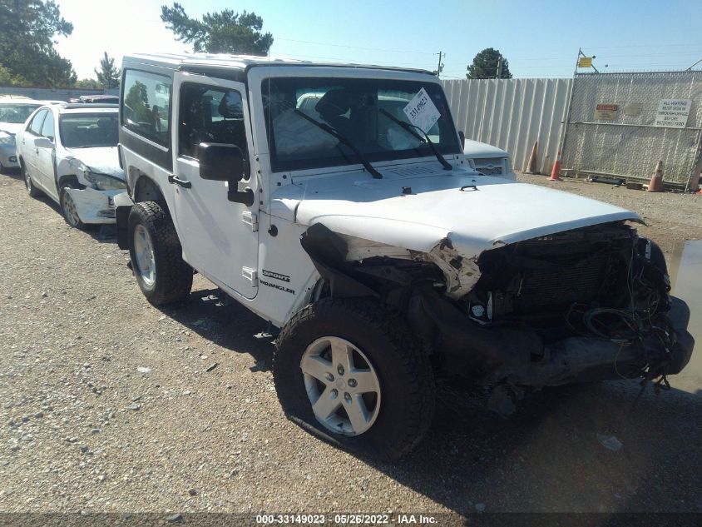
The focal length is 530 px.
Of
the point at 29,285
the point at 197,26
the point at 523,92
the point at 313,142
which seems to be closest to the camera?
the point at 313,142

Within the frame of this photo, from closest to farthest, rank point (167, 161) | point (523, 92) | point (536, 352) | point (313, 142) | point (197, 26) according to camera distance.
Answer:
point (536, 352) < point (313, 142) < point (167, 161) < point (523, 92) < point (197, 26)

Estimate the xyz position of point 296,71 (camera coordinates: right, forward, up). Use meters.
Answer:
(-0.36, 3.50, 1.27)

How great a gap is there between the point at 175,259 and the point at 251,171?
5.33 feet

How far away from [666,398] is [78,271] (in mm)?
5648

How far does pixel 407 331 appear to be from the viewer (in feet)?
8.51

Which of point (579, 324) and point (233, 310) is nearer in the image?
point (579, 324)

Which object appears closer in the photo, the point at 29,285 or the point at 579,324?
the point at 579,324

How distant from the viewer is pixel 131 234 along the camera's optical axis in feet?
16.3

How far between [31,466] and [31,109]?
1286 cm

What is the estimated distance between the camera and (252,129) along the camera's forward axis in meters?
3.30

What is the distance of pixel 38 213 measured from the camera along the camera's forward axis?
8285mm

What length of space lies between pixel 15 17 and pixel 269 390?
54153 mm

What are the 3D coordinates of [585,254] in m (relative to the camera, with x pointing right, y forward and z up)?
(1.30, 2.95, 0.05)

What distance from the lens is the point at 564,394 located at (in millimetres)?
3577

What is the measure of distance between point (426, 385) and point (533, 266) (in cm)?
81

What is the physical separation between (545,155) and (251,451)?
12.8 m

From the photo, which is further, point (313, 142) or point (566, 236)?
point (313, 142)

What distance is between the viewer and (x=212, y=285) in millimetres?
5573

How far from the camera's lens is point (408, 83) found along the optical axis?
4.11 meters

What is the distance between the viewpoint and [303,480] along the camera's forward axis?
2.75 meters

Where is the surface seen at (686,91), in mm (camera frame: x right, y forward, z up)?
(7059, 11123, 3605)

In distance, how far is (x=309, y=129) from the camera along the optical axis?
347 centimetres
